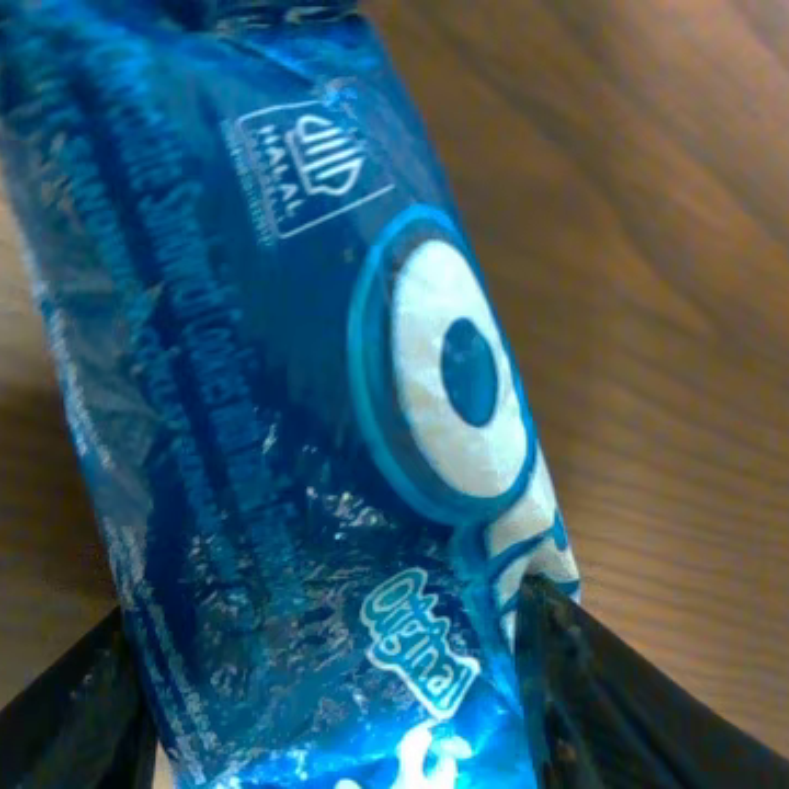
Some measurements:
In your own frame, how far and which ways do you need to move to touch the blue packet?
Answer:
0.2 centimeters left; 3.9 centimeters up; 0.5 centimeters back
